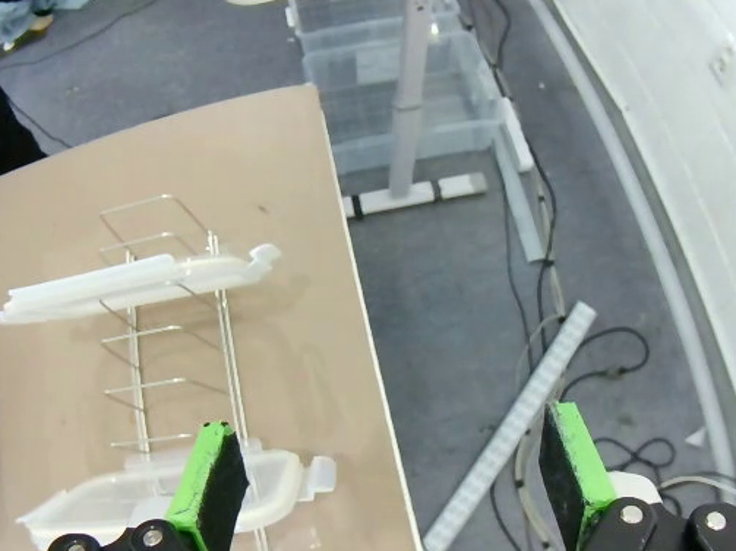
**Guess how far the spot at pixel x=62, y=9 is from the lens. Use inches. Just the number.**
81.3

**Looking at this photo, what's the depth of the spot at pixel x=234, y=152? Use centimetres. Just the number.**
56.6

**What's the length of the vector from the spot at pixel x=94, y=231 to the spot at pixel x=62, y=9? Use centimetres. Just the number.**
232.2

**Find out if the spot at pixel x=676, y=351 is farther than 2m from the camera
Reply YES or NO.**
NO

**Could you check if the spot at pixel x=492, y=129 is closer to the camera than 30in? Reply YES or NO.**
NO

